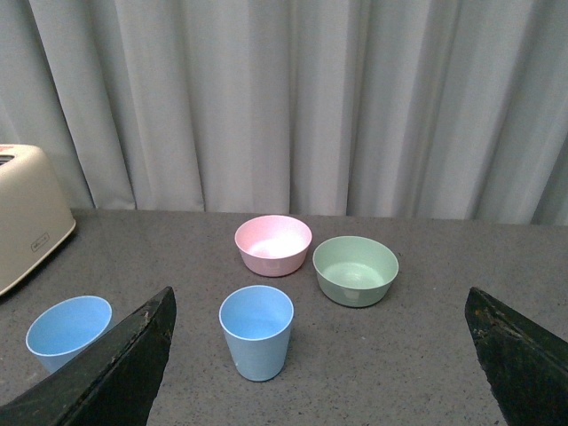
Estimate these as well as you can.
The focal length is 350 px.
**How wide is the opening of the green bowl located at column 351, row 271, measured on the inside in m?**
0.11 meters

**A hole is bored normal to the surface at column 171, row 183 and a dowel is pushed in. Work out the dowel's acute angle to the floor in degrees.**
8°

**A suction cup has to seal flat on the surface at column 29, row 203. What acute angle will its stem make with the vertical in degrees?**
88°

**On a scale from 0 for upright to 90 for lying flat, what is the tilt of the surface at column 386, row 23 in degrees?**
5°

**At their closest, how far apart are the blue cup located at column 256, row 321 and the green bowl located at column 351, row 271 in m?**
0.09 meters

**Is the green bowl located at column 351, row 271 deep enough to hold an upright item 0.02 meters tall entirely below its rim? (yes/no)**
yes

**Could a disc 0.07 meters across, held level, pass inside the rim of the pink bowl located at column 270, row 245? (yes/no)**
yes

